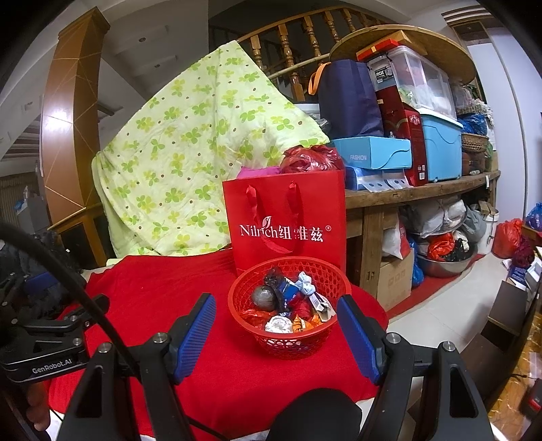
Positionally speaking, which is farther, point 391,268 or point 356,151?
point 391,268

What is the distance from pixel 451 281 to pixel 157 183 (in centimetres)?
197.1

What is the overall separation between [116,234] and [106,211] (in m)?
0.173

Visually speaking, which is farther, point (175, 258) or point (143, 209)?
point (143, 209)

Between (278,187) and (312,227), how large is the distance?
0.420 ft

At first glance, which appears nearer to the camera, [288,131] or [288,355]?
[288,355]

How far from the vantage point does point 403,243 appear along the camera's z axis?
2.700ft

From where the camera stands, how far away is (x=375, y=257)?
71.9 centimetres

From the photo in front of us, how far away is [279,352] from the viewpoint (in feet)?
1.176

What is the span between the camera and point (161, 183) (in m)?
1.126

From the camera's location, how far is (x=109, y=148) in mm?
984

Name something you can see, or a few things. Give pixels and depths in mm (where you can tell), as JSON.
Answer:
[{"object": "red paper gift bag", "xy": [285, 216], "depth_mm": 535}, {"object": "red mesh basket", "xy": [288, 343]}]

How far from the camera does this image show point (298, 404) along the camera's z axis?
0.915ft

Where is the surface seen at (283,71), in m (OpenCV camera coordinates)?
(0.066, -1.203, 1.140)

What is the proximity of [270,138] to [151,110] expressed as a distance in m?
0.931

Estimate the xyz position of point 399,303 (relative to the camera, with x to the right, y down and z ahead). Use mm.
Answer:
(685, 355, 950)

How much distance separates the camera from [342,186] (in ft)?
1.505

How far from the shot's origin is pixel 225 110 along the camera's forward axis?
3.090 ft
